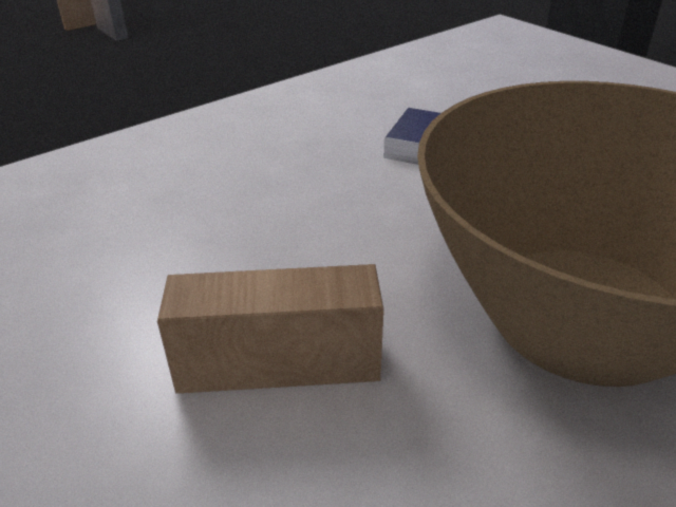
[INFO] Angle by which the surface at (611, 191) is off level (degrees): 61
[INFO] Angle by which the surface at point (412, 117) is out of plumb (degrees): 90
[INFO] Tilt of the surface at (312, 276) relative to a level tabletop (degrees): 0
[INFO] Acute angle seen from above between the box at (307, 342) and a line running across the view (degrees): 4
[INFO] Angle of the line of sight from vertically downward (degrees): 52
